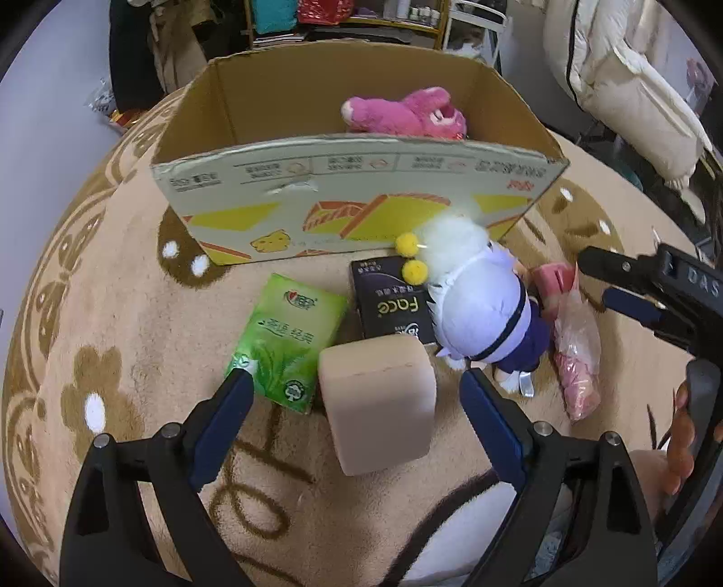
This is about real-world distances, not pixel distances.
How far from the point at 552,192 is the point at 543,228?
0.248ft

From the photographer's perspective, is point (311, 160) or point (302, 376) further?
point (302, 376)

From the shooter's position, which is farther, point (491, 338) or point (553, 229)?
point (553, 229)

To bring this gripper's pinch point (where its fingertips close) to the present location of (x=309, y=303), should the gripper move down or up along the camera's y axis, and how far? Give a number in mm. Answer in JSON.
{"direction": "up", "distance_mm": 30}

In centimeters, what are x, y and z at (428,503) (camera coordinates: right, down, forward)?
(4.9, 14.5, 14.9)

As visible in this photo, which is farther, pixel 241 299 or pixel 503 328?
pixel 241 299

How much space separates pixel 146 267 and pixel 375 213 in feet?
0.66

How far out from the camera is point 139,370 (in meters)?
0.16

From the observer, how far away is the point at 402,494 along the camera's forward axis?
151mm

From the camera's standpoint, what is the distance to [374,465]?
0.430ft

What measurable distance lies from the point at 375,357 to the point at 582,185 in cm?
40.8

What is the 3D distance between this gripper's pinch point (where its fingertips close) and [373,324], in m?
0.05

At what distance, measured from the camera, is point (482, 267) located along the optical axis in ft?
0.54

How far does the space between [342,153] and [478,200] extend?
9.9cm

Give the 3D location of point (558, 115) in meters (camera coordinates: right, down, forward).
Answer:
(1.022, -0.909, 0.911)

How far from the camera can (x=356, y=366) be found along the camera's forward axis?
0.391 feet

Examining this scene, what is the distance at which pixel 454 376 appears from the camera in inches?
7.25

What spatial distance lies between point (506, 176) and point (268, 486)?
24.7cm

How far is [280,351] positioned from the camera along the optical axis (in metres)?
0.15

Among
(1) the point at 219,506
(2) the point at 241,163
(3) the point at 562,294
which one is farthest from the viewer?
(3) the point at 562,294

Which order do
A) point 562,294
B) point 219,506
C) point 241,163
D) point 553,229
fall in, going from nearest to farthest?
point 241,163
point 219,506
point 562,294
point 553,229

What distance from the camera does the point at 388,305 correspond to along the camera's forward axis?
0.577 ft

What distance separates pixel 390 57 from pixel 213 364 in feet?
0.92

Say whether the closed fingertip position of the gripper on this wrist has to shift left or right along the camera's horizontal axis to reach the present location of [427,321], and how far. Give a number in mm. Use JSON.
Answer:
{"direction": "right", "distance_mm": 45}

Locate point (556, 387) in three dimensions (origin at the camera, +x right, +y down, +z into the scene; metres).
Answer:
(0.167, 0.078, 0.180)

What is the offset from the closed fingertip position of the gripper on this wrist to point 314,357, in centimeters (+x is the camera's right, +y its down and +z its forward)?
(-2.4, 0.0, 2.2)

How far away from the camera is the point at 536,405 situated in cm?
17.6
